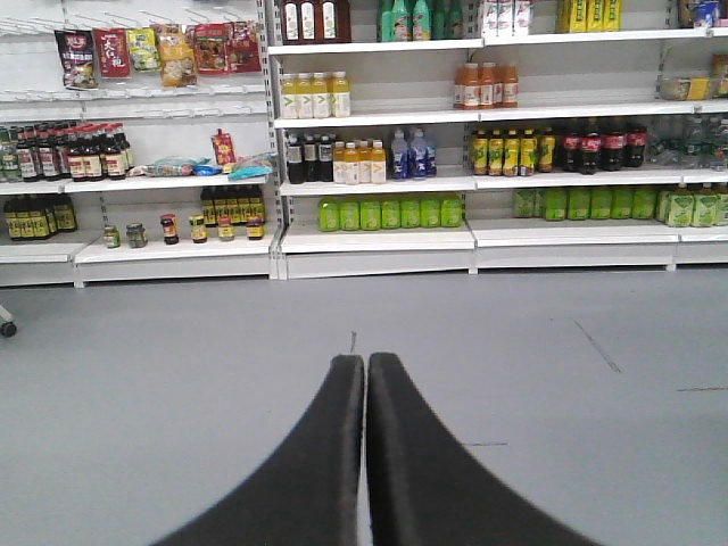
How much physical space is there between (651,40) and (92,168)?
2546 millimetres

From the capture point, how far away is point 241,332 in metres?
2.144

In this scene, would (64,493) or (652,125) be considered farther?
(652,125)

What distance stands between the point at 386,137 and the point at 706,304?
1.500 m

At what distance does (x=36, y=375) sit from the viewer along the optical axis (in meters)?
1.911

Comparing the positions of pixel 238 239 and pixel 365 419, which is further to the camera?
pixel 238 239

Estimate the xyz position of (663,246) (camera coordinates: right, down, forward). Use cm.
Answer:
(132.4, -4.0, 247.7)

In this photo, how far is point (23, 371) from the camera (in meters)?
1.937

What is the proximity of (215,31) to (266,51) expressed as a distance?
0.241m

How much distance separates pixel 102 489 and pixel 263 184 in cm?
166.2

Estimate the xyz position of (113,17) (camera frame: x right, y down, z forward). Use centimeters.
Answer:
(-111.6, -107.6, 256.8)

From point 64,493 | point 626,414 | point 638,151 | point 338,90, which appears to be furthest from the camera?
point 638,151

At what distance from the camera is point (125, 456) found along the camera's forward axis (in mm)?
1514

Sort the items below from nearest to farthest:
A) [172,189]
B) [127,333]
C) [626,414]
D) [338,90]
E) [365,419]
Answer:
1. [365,419]
2. [626,414]
3. [127,333]
4. [338,90]
5. [172,189]

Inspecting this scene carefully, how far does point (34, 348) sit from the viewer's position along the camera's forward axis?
208.9 centimetres

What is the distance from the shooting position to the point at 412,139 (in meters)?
2.582

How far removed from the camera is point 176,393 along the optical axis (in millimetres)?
1779

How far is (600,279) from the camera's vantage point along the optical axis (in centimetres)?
245.2

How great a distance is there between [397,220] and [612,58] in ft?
3.979

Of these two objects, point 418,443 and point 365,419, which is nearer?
point 418,443

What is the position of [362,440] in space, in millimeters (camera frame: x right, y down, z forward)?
(0, 34, 103)

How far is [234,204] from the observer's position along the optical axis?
2667 millimetres

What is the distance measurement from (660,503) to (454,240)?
1415mm
